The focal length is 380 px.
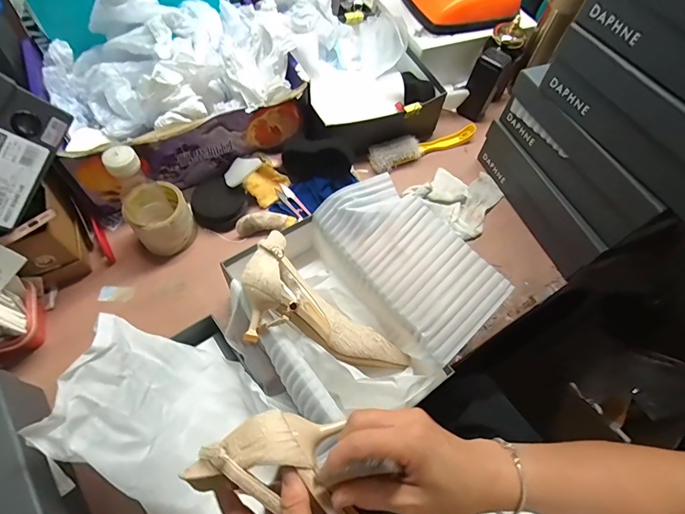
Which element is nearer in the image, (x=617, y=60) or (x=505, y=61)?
(x=617, y=60)

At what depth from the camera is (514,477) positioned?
29.1cm

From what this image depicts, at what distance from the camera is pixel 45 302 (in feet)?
1.837

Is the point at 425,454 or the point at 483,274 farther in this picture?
the point at 483,274

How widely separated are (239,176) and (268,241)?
20.1 centimetres

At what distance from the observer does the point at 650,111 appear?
0.450 m

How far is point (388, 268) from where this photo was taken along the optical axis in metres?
0.508

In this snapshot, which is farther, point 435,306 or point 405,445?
point 435,306

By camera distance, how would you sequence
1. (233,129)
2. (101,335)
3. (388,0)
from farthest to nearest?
(388,0)
(233,129)
(101,335)

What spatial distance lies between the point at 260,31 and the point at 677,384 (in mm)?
1165

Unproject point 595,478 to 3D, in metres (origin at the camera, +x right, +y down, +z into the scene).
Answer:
(0.202, 0.177, 0.305)

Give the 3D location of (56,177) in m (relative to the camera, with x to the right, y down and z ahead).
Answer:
(-0.422, -0.118, 0.563)

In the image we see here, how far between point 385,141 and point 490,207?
0.230 metres

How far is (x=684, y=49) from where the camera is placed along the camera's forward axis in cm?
40.9

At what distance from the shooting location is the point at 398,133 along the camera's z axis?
72.2cm

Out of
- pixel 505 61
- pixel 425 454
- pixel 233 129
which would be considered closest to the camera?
pixel 425 454

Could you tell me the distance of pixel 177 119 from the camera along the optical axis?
1.890ft

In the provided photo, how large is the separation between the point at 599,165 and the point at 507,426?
0.381 m

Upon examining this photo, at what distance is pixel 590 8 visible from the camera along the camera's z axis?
1.532 ft

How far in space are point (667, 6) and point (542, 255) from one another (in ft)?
1.195

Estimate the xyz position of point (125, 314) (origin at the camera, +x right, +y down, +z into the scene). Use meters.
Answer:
(-0.315, 0.084, 0.555)

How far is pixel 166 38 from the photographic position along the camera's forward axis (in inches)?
22.20

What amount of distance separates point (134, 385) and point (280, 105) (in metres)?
0.455
